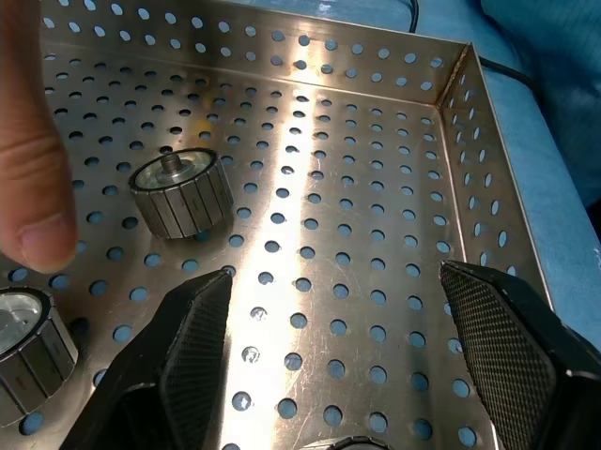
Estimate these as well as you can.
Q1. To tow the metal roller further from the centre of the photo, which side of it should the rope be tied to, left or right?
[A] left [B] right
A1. A

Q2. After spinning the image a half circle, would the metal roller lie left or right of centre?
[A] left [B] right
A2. B

